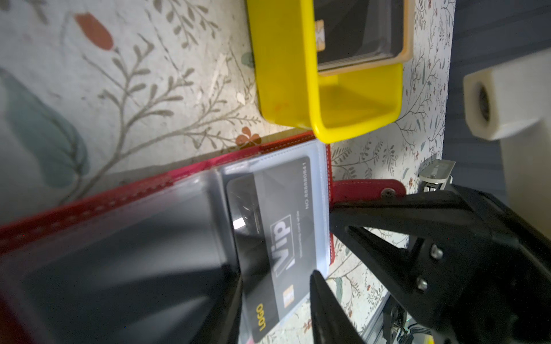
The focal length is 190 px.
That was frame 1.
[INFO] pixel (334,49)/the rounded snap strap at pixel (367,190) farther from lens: rounded snap strap at pixel (367,190)
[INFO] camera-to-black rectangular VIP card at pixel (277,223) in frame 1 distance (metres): 0.10
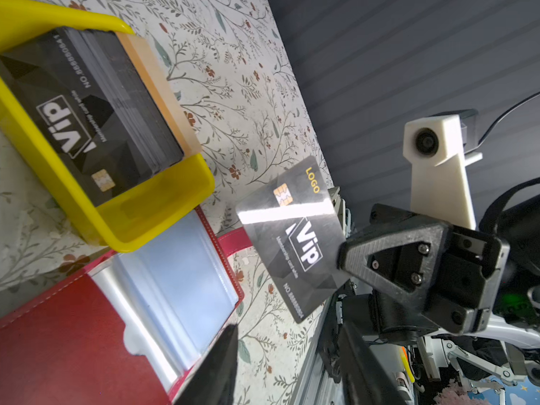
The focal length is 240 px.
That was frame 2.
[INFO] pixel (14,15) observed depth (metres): 0.13
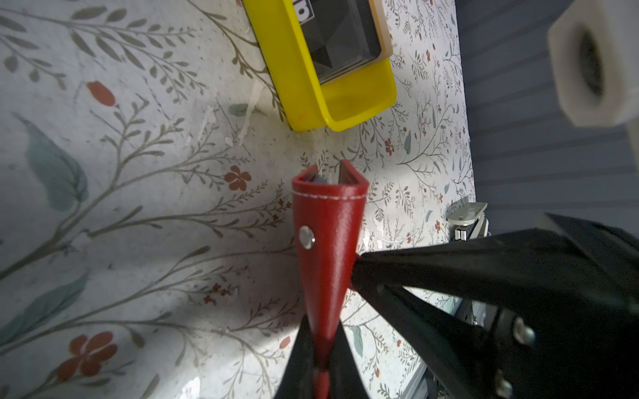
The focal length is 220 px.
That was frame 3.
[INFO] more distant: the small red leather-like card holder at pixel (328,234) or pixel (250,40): pixel (250,40)
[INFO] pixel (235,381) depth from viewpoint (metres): 0.12
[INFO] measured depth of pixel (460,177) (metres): 0.44
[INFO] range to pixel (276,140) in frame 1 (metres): 0.11
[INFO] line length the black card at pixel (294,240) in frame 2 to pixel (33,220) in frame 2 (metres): 0.15
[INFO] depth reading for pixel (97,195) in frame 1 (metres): 0.06
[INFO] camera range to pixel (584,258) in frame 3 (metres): 0.07
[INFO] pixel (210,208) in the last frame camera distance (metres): 0.12
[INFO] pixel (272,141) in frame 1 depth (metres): 0.11
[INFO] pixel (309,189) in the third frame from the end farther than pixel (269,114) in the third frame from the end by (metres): 0.02
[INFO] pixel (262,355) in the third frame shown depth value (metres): 0.13
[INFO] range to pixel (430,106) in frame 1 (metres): 0.35
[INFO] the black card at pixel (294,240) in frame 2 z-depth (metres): 0.14
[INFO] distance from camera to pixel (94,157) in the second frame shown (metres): 0.15
